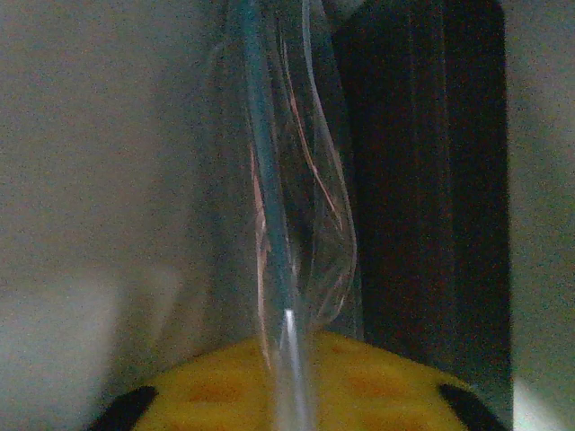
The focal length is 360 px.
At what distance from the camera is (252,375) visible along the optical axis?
68 millimetres

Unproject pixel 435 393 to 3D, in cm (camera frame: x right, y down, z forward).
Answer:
(2.5, 3.0, 6.0)

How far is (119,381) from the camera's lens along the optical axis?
6.4cm

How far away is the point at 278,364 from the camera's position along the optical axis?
72 millimetres

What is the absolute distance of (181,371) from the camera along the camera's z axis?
69 mm

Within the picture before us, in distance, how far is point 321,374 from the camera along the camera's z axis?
0.227ft

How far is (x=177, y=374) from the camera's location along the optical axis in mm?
68

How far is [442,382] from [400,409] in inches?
0.44

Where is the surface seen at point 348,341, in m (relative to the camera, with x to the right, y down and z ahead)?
(0.014, 0.028, 0.081)

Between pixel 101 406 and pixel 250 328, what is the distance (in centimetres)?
3.4

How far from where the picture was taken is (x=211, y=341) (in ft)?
0.262

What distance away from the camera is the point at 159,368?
0.070 metres

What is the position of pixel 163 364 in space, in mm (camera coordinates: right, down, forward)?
(-25, 29, 70)

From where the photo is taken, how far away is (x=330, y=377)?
6.6cm
